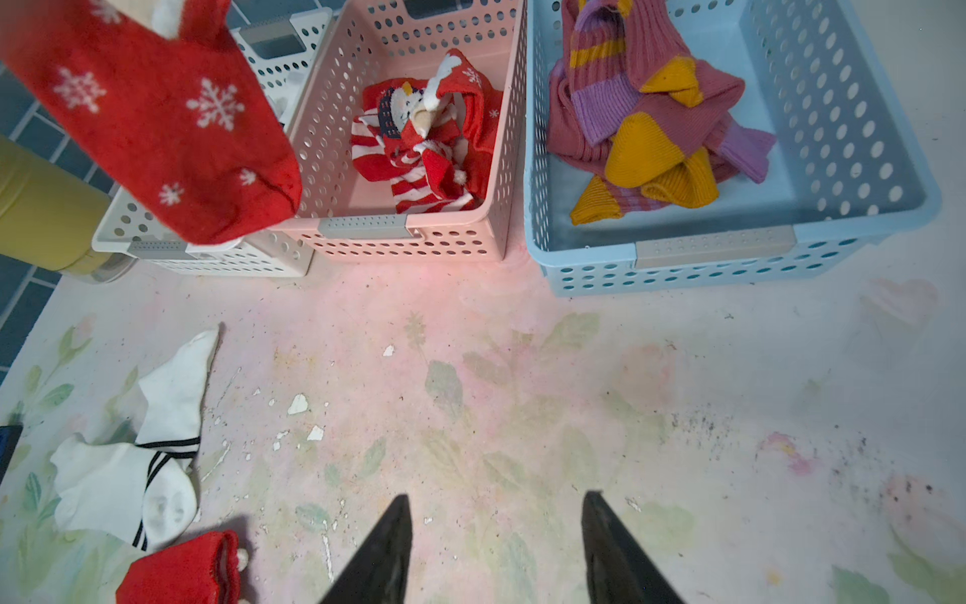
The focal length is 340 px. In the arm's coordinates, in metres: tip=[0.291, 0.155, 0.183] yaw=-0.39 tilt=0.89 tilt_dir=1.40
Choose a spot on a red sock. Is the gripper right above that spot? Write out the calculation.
Red sock: pixel (162, 107)
Where the gripper would land: (550, 482)
Offset right in the picture ≈ -0.154 m
Offset up in the picture ≈ 0.156 m
Picture right, in the arm's axes = (cos(yaw), sin(yaw)) = (cos(-0.39), sin(-0.39)) = (0.925, -0.380)
Picture up, in the arm's axes = (-sin(yaw), cos(yaw)) = (0.380, 0.925)
Move = offset right × picture right + offset up × picture up = -0.154 × (0.925, -0.380) + 0.156 × (0.380, 0.925) = (-0.083, 0.203) m
New position = tip + move = (0.291, 0.155) + (-0.083, 0.203) = (0.208, 0.358) m
Length of the move = √((-0.083)² + 0.203²) = 0.219 m
Lined up (within 0.02 m)? 0.219 ≥ 0.02, so no
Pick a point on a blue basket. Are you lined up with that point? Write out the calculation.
Blue basket: pixel (850, 187)
Where the gripper would land: (550, 482)
Offset right in the picture ≈ 0.212 m
Offset up in the picture ≈ 0.169 m
Picture right, in the arm's axes = (cos(yaw), sin(yaw)) = (cos(-0.39), sin(-0.39)) = (0.925, -0.380)
Picture up, in the arm's axes = (-sin(yaw), cos(yaw)) = (0.380, 0.925)
Move = offset right × picture right + offset up × picture up = 0.212 × (0.925, -0.380) + 0.169 × (0.380, 0.925) = (0.260, 0.076) m
New position = tip + move = (0.291, 0.155) + (0.260, 0.076) = (0.551, 0.231) m
Length of the move = √(0.260² + 0.076²) = 0.271 m
Lined up (within 0.02 m)? 0.271 ≥ 0.02, so no
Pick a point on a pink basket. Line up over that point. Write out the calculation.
Pink basket: pixel (347, 221)
Where the gripper would land: (550, 482)
Offset right in the picture ≈ -0.141 m
Offset up in the picture ≈ 0.178 m
Picture right, in the arm's axes = (cos(yaw), sin(yaw)) = (cos(-0.39), sin(-0.39)) = (0.925, -0.380)
Picture up, in the arm's axes = (-sin(yaw), cos(yaw)) = (0.380, 0.925)
Move = offset right × picture right + offset up × picture up = -0.141 × (0.925, -0.380) + 0.178 × (0.380, 0.925) = (-0.063, 0.218) m
New position = tip + move = (0.291, 0.155) + (-0.063, 0.218) = (0.228, 0.373) m
Length of the move = √((-0.063)² + 0.218²) = 0.227 m
Lined up before moving (within 0.02 m)? 0.227 ≥ 0.02, so no
